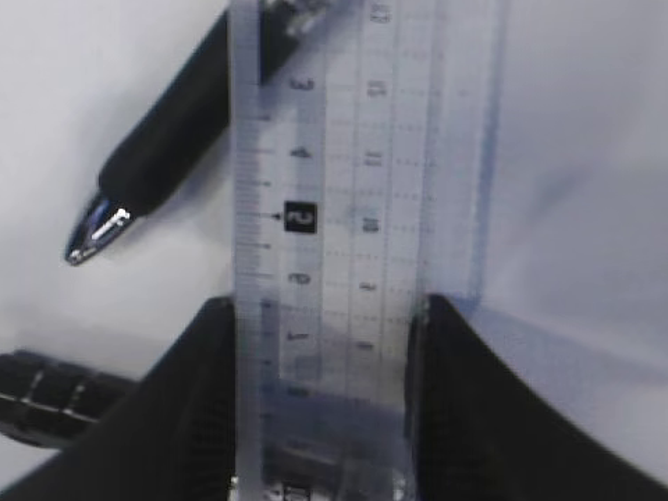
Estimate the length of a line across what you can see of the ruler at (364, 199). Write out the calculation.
Physical span: about 3.9 cm
Endpoints: (235, 198), (487, 201)
Span in pixels = sqrt((487 - 235)^2 + (201 - 198)^2) = 252 px
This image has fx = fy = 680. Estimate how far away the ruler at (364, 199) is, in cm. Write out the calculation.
Depth = focal length * physical span / span in pixels = 680 * 3.9 / 252 = 10.5 cm
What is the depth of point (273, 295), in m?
0.108
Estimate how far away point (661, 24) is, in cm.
9.7
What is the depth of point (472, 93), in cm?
10.3
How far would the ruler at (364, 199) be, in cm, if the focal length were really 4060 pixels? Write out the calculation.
Depth = focal length * physical span / span in pixels = 4060 * 3.9 / 252 = 62.8 cm
